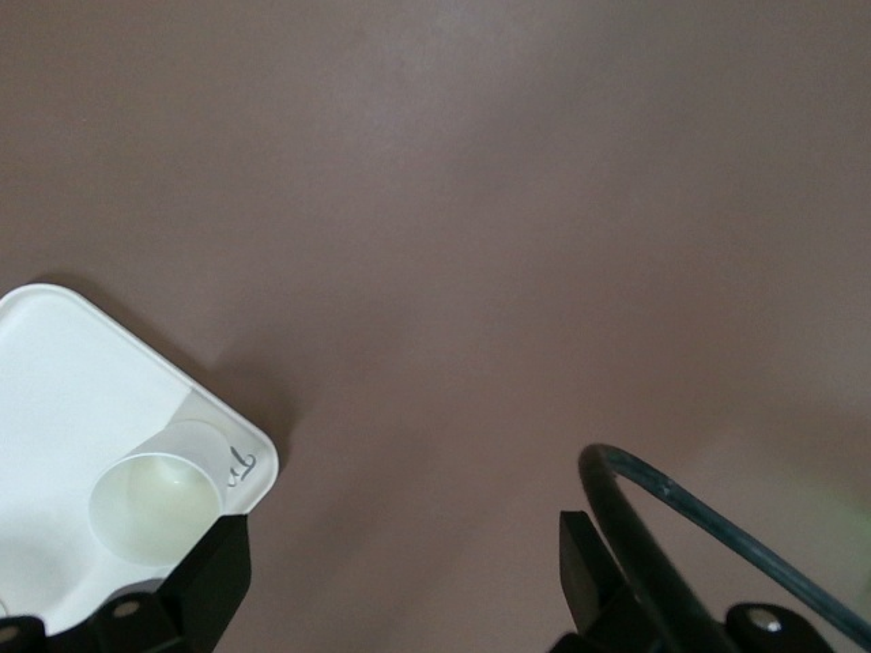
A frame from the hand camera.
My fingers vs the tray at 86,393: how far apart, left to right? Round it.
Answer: 24 cm left
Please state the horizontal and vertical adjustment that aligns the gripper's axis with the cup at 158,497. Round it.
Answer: 19 cm left, 8 cm down
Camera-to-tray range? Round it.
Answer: 37 cm
